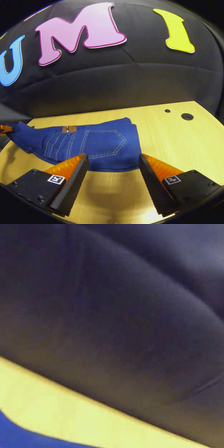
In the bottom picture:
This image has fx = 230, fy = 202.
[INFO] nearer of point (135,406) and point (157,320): point (157,320)
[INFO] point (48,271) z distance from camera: 234 mm
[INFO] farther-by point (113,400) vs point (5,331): 84 mm
